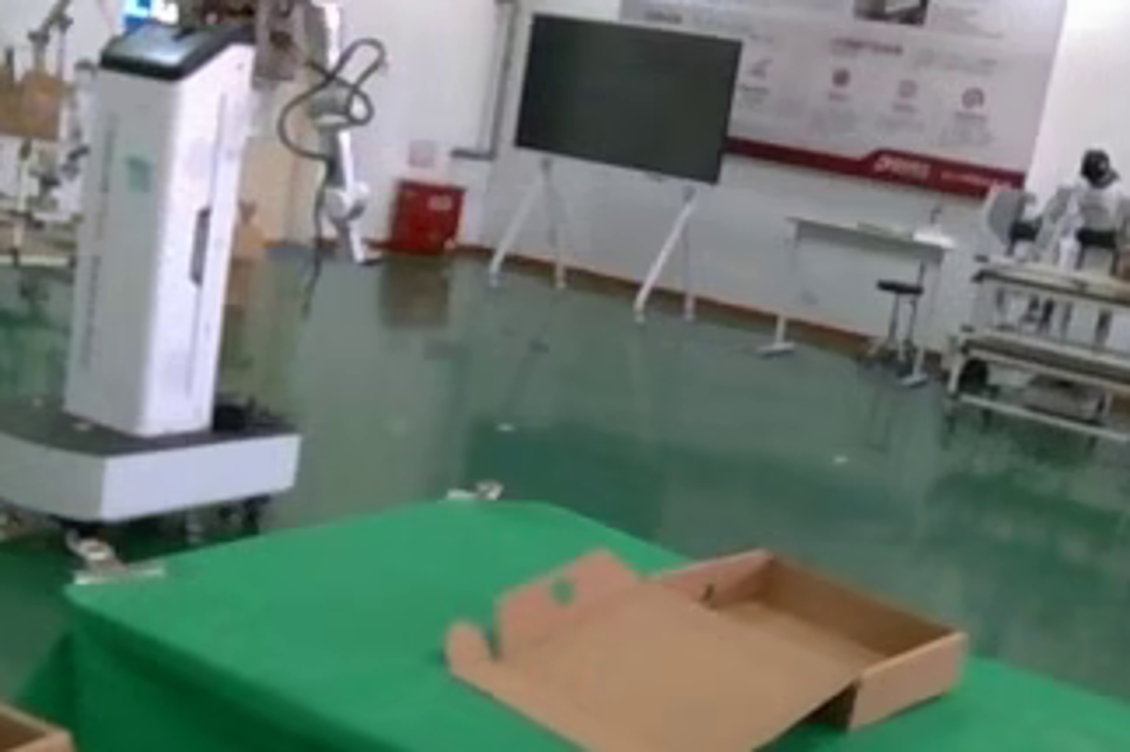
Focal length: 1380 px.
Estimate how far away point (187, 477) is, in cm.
320.2
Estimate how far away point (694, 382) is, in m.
7.010
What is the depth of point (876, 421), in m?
6.869
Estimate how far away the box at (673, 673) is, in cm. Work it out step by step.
Actual size: about 45.2 cm
Edges: (456, 673), (960, 673)
Apparent size = 960 - 456 = 504 px
Depth = focal length * actual size / apparent size = 1380 * 45.2 / 504 = 123.8 cm
